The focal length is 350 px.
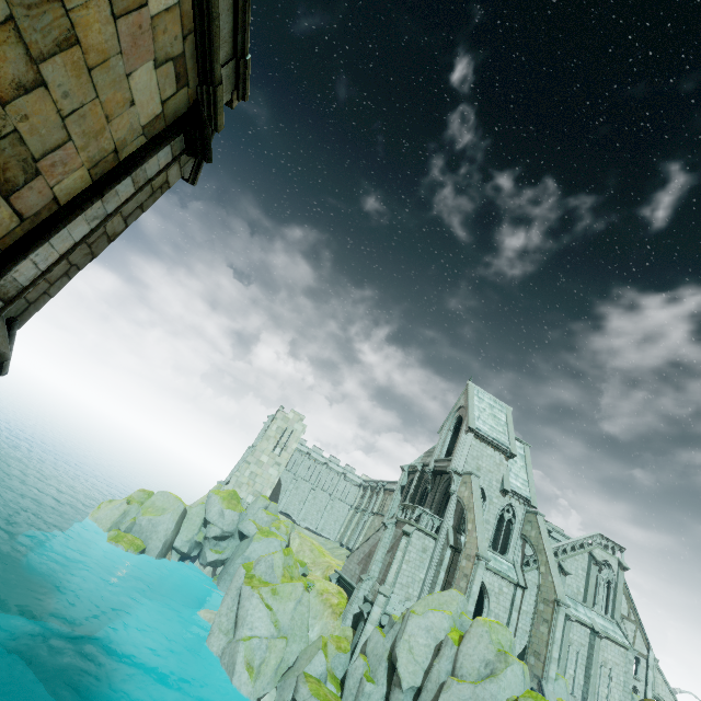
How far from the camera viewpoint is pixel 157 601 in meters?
29.7

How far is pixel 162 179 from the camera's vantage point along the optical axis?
660cm

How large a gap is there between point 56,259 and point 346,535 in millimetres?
59637

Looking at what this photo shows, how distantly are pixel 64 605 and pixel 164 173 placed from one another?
37.2 meters

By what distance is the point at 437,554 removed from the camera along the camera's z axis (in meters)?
27.7

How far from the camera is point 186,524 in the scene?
40625 mm

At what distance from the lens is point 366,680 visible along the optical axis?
2047 centimetres

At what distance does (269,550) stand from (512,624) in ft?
81.6

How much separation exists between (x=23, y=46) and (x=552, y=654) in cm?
3464

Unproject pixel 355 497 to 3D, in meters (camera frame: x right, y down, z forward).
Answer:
(0.88, 26.41, 62.84)

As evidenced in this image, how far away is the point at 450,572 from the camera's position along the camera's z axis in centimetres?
2700

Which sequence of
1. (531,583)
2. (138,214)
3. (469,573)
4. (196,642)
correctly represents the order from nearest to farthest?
(138,214)
(469,573)
(196,642)
(531,583)

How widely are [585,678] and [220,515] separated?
36897 millimetres

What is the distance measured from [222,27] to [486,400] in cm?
3561

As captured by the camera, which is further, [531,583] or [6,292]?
[531,583]

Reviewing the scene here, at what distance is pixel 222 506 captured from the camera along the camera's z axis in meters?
41.3

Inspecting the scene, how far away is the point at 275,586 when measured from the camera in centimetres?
2575

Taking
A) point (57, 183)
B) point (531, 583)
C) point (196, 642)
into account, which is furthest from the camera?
point (531, 583)

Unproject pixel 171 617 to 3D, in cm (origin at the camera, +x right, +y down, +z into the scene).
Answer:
(-1427, 2125, 2792)

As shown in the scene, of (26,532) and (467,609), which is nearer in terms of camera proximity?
(467,609)

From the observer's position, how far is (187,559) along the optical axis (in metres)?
40.4

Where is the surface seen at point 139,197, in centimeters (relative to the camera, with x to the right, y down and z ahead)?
(-379, -275, 630)

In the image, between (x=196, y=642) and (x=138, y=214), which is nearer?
(x=138, y=214)
